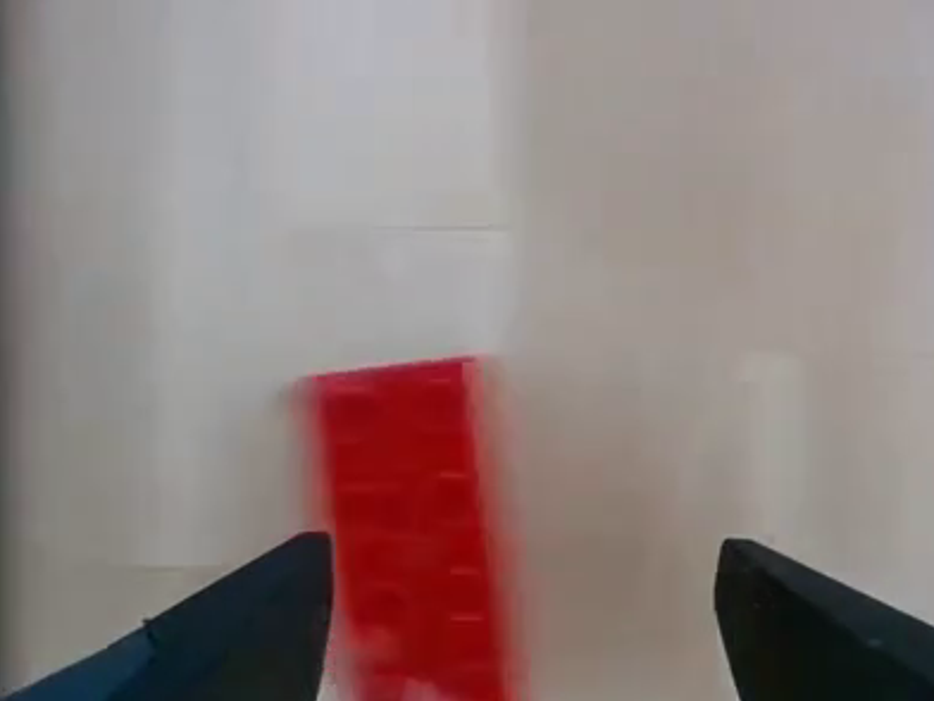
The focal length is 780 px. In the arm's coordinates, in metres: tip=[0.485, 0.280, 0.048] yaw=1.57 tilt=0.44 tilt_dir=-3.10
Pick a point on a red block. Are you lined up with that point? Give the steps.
Red block: at (413, 547)
Spot straight below the gripper: (515, 555)
Gap right in the picture ≈ -0.018 m
Gap up in the picture ≈ 0.003 m
Picture right, in the arm's axes = (cos(yaw), sin(yaw)) = (cos(1.57), sin(1.57)) = (0.001, 1.000)
Picture up, in the arm's axes = (-sin(yaw), cos(yaw)) = (-1.000, 0.001)
Move = gap right · picture right + gap up · picture up = -0.018 · (0.001, 1.000) + 0.003 · (-1.000, 0.001) = (-0.003, -0.018) m
Goal = tip + move = (0.485, 0.280) + (-0.003, -0.018) = (0.482, 0.262) m
Length of the move = √((-0.003)² + (-0.018)²) = 0.018 m
Lined up (within 0.02 m)? 0.018 < 0.02, so yes
